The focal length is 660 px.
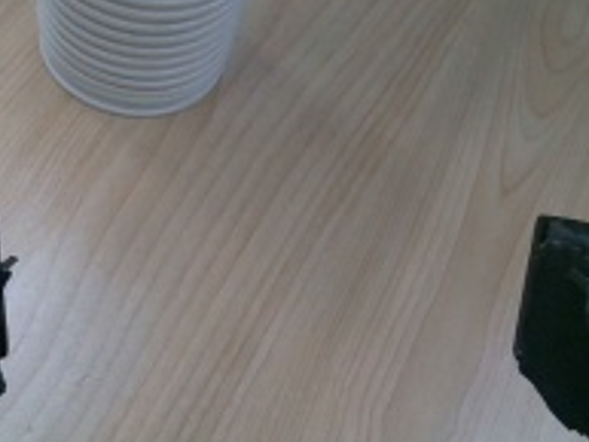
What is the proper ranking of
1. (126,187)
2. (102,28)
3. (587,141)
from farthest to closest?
1. (587,141)
2. (126,187)
3. (102,28)

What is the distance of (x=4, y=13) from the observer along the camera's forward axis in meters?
0.242

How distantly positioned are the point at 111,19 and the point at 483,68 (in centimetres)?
16.9

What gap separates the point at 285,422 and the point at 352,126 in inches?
4.67

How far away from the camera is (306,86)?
0.875 ft

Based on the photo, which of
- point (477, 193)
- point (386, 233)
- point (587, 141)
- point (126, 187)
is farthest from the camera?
point (587, 141)

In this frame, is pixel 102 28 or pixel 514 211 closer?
pixel 102 28

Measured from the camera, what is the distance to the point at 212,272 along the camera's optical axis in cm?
21.7

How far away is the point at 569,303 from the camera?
0.093 m

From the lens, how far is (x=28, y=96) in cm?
22.8

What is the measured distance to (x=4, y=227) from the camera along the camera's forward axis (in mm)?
203

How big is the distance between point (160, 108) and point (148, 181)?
0.095ft

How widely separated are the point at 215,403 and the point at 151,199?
0.072m

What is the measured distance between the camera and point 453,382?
0.734 feet

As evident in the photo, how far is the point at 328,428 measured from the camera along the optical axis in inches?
8.02

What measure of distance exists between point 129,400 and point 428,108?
0.550 feet

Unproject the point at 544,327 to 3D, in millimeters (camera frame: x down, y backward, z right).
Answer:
(15, -98, 34)

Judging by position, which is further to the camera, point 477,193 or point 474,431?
point 477,193

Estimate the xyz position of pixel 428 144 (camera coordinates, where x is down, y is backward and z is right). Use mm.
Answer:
(-30, -270, 51)

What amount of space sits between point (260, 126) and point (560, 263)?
0.169m

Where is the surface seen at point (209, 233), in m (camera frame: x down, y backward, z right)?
(0.004, -0.223, -0.029)

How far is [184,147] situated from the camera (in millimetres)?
237

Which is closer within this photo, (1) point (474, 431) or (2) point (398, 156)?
(1) point (474, 431)
